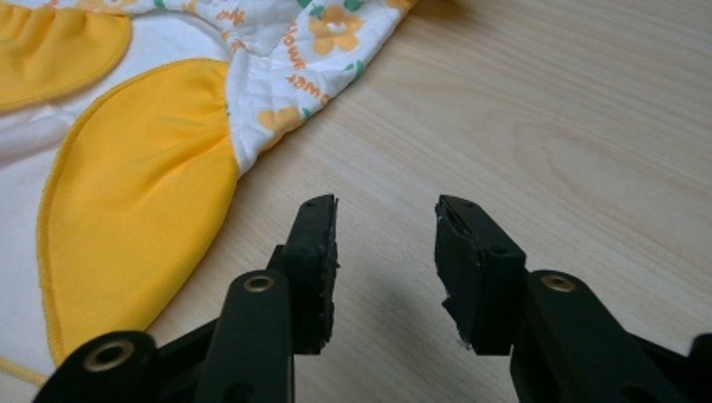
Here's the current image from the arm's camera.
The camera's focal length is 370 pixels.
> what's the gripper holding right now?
nothing, it's empty
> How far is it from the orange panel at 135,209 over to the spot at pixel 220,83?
2.7 inches.
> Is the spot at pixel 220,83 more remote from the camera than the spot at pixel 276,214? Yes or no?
Yes.
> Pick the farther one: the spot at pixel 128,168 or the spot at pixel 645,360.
The spot at pixel 128,168.
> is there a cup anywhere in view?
no, there's no cup in view.
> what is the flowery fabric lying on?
a light wood-grain surface
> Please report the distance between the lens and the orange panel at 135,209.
5.6 inches.
